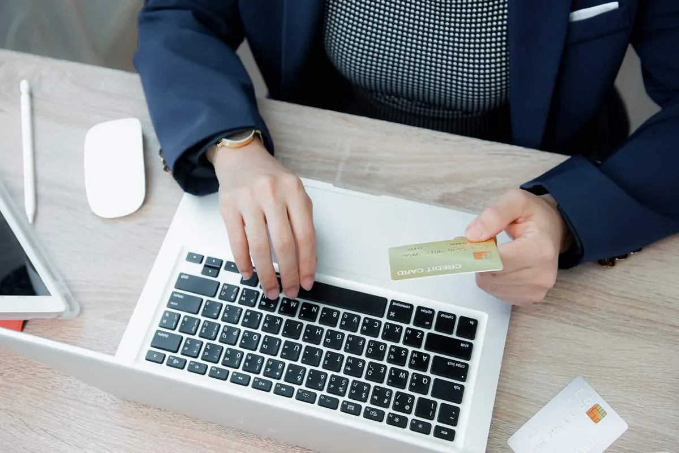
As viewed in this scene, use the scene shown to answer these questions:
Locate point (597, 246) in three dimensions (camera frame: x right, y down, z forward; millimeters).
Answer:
(286, 22, 618)

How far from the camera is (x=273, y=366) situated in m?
0.56

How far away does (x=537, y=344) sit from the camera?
605 millimetres

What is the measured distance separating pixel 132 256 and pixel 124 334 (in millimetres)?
103

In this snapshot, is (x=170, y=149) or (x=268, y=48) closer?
(x=170, y=149)

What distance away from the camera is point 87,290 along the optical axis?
0.64 m

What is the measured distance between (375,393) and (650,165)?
0.42 meters

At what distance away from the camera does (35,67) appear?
0.80m

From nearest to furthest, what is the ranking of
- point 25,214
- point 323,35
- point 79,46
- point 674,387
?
point 674,387, point 25,214, point 323,35, point 79,46

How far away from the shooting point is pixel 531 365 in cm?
59

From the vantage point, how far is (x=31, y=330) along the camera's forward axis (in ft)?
2.04

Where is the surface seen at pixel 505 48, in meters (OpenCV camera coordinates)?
(0.22, -0.24, 0.75)

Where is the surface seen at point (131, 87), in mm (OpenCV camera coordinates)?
(-291, -194, 780)

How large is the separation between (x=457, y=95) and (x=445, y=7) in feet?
0.45

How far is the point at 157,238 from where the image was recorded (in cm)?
67

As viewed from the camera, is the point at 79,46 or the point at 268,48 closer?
the point at 268,48

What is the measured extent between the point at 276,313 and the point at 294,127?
0.27 m

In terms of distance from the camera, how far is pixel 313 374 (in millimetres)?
557

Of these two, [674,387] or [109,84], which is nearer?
[674,387]

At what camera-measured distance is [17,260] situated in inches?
24.3

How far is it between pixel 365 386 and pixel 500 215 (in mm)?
214

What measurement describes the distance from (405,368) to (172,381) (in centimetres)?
22

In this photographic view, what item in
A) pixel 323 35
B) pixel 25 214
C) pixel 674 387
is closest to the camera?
pixel 674 387
